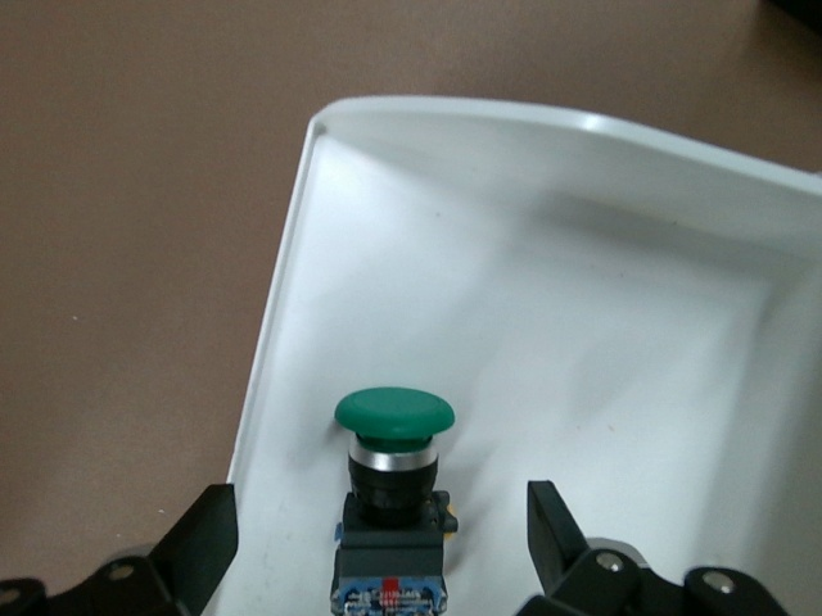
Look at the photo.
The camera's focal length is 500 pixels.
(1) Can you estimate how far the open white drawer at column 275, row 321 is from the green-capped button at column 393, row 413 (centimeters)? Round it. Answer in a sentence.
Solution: The green-capped button at column 393, row 413 and the open white drawer at column 275, row 321 sit about 6 centimeters from each other.
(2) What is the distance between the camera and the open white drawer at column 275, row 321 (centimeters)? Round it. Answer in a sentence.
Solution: The open white drawer at column 275, row 321 sits 18 centimeters from the camera.
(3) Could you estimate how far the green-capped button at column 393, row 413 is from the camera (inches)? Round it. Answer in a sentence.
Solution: The green-capped button at column 393, row 413 appears at a camera distance of 6 inches.
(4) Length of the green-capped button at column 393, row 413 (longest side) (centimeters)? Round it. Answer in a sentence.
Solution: In the real world, the longest dimension of the green-capped button at column 393, row 413 is about 4 centimeters.
